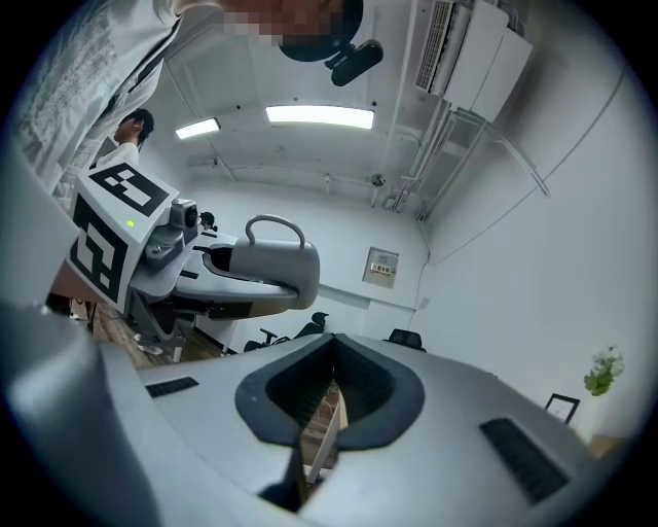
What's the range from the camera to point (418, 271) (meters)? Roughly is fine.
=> 2.07 meters.
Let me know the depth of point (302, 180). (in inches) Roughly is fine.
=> 97 inches.
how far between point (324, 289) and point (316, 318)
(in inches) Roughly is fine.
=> 17 inches.
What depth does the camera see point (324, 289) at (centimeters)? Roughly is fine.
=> 214 centimeters.
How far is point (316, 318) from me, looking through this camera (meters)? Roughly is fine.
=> 1.87 meters.
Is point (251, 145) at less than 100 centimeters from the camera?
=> No.
